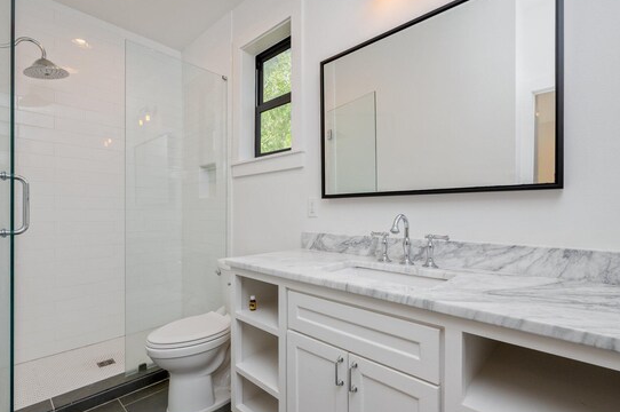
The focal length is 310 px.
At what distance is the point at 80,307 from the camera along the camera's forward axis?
2.38 m

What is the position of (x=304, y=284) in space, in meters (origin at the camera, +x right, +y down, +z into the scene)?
(-0.02, 0.30, 1.21)

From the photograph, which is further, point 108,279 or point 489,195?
point 108,279

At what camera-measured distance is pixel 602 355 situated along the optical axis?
65 cm

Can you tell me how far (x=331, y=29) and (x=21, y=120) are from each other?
7.34ft

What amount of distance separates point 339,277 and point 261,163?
127 cm

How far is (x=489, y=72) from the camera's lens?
1239 millimetres

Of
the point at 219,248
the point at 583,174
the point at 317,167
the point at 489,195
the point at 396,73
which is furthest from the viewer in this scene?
the point at 219,248

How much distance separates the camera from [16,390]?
5.84 feet

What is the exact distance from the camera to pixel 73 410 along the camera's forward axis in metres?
1.63

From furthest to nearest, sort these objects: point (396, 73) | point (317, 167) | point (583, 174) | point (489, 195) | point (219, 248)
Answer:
point (219, 248) → point (317, 167) → point (396, 73) → point (489, 195) → point (583, 174)

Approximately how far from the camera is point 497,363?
1024 mm

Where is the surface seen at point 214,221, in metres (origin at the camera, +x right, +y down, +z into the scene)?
(-0.76, 0.12, 2.46)

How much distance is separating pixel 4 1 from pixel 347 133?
1.45 metres

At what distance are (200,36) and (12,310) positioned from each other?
2621 mm

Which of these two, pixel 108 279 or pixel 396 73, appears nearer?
pixel 396 73

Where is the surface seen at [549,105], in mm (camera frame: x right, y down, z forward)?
(815, -341, 1107)

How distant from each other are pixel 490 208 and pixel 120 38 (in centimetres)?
304

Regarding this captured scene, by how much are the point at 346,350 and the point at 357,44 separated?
57.9 inches

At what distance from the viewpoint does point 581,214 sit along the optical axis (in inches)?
41.9

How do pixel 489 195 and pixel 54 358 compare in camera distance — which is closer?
pixel 489 195

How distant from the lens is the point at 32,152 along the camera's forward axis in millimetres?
2210

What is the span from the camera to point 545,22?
1.12m
